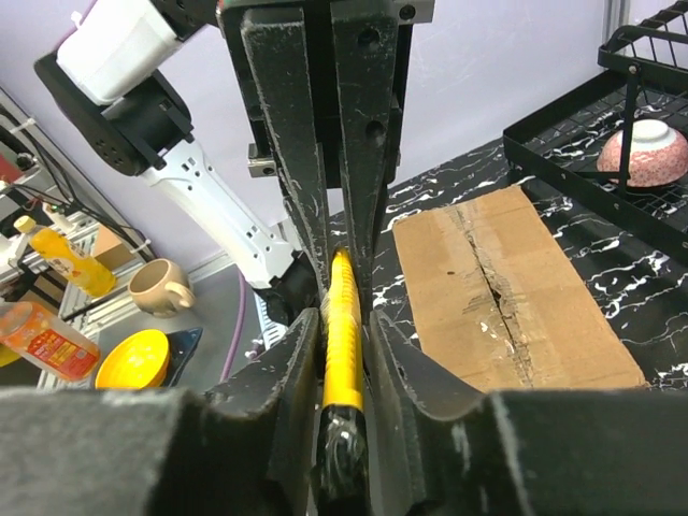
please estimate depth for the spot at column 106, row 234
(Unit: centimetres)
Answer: Somewhere near 102.0 centimetres.
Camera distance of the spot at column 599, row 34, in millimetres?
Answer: It's about 829 millimetres away.
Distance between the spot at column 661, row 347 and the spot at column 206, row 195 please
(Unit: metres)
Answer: It's about 0.546 metres.
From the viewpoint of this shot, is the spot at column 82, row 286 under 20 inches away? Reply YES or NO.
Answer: NO
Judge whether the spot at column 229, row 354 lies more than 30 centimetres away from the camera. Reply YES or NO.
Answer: YES
